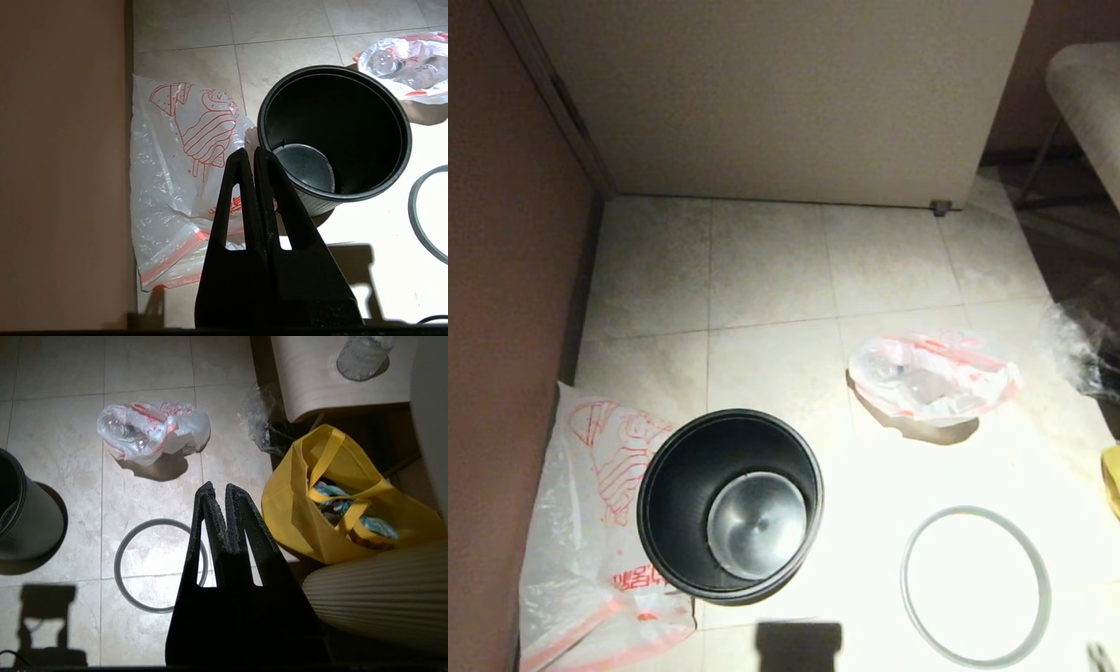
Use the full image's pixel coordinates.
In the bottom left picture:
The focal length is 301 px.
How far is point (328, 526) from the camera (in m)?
0.544
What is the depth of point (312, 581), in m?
0.690
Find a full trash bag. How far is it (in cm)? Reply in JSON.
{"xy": [152, 431], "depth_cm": 72.6}
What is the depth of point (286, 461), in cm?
67.3
